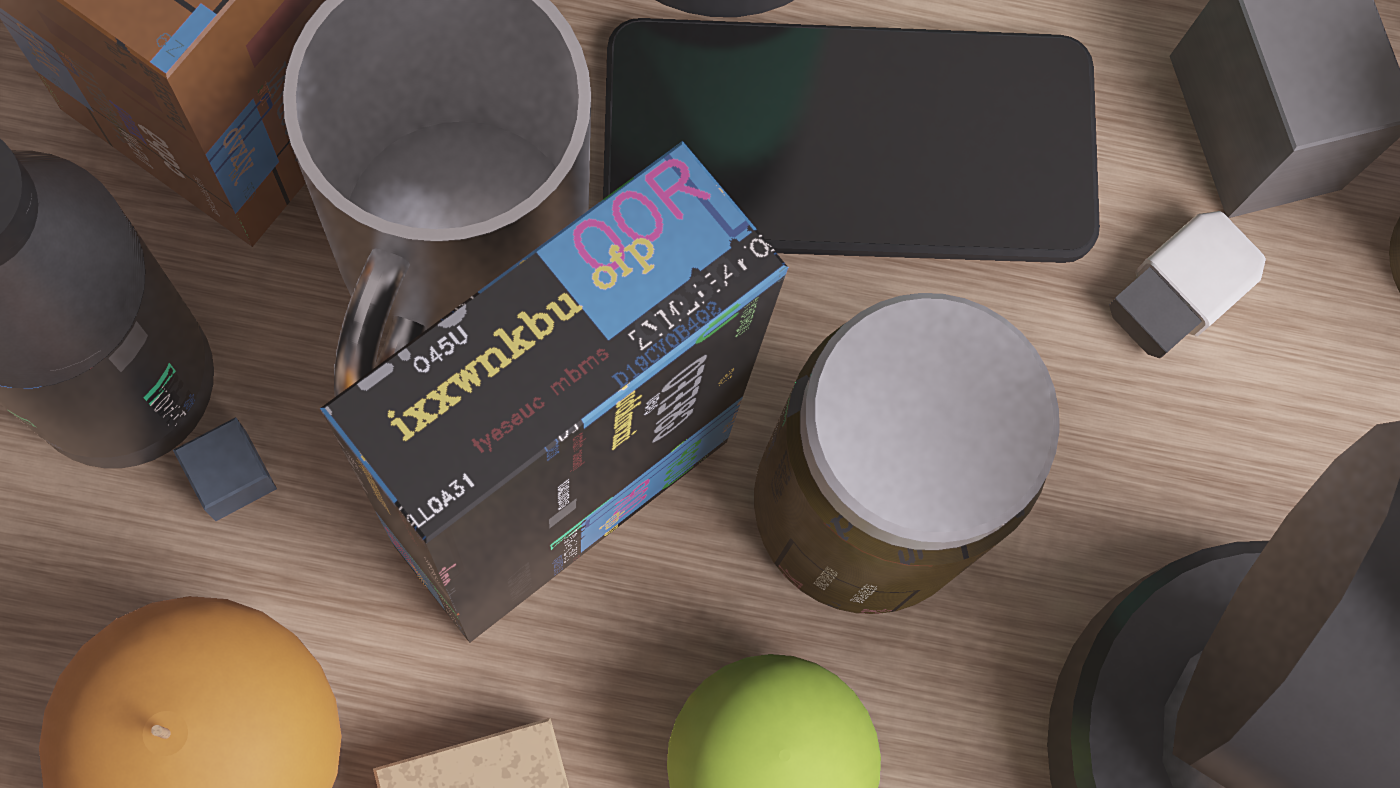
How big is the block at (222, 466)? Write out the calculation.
True size ≈ 2.2 cm
Opposite edges: (205, 433), (243, 505)
Size in the image = √((243 − 205)² + (505 − 433)²) = 81 px
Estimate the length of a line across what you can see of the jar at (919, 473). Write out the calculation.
True size ≈ 6.4 cm
Opposite edges: (818, 347), (983, 554)
Size in the image = √((983 − 818)² + (554 − 347)²) = 265 px
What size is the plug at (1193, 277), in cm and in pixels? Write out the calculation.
True size ≈ 4.5 cm
Opposite edges: (1130, 335), (1242, 234)
Size in the image = √((1242 − 1130)² + (335 − 234)²) = 151 px
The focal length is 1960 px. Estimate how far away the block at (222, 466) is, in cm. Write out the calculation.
Distance from the camera = focal length × true size / size in the image = 1960 × 2.2 / 81 = 53.2 cm
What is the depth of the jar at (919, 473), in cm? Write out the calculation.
Distance from the camera = focal length × true size / size in the image = 1960 × 6.4 / 265 = 47.3 cm
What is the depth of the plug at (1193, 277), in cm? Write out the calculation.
Distance from the camera = focal length × true size / size in the image = 1960 × 4.5 / 151 = 58.4 cm
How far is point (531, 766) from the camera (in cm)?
52.0
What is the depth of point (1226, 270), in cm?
57.5
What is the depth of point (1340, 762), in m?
0.379
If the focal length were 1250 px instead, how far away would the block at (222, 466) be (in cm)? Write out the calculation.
Distance from the camera = focal length × true size / size in the image = 1250 × 2.2 / 81 = 34.0 cm
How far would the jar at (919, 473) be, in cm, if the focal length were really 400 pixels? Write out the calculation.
Distance from the camera = focal length × true size / size in the image = 400 × 6.4 / 265 = 9.7 cm
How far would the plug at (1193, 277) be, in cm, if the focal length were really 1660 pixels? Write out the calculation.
Distance from the camera = focal length × true size / size in the image = 1660 × 4.5 / 151 = 49.5 cm
